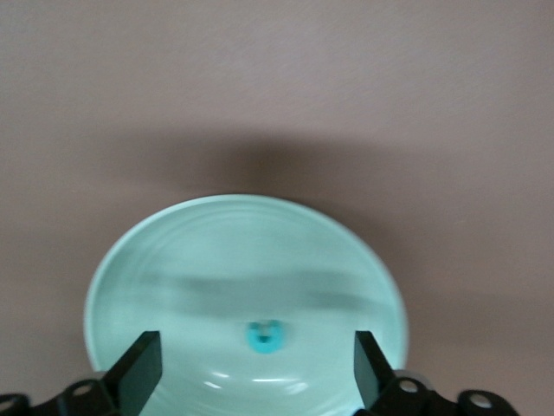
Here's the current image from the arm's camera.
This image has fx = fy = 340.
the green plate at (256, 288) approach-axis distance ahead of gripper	5.5 centimetres
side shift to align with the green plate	Left 0.5 centimetres
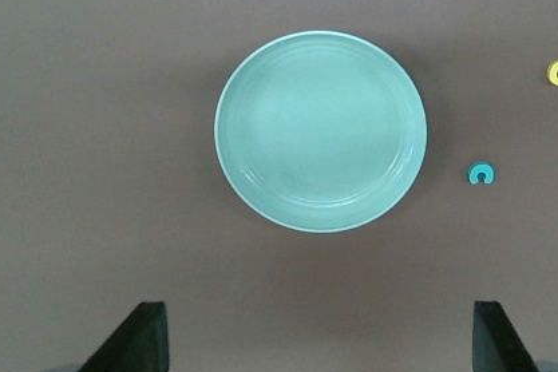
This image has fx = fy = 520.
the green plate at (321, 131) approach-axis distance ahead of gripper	34.3 centimetres
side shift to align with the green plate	Left 2.2 centimetres
